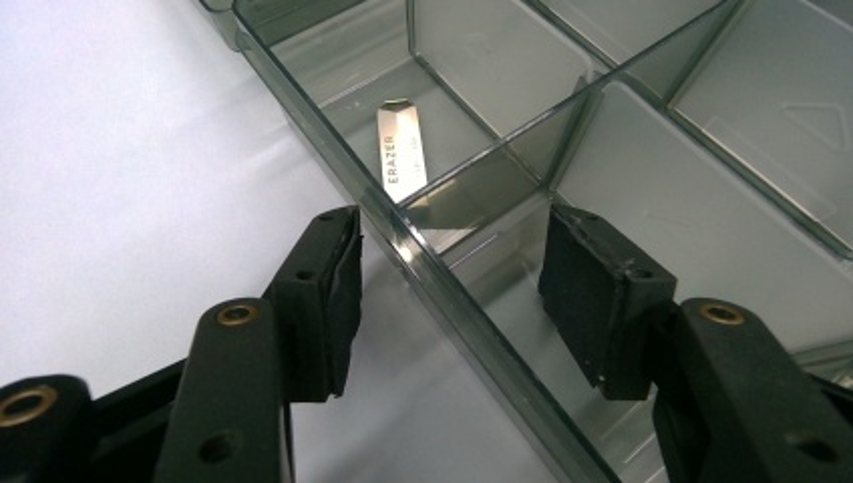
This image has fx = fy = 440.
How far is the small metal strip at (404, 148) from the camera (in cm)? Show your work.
Actual size ≈ 1.1 cm
Edge pixels: (380, 152), (420, 146)
Size in the image = √((420 − 380)² + (152 − 146)²) = 40 px
Distance = focal length × actual size ÷ size in the image = 440 × 1.1 ÷ 40 = 12.1 cm
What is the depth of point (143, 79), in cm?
14.1
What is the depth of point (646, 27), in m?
0.12
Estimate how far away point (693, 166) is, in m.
0.08
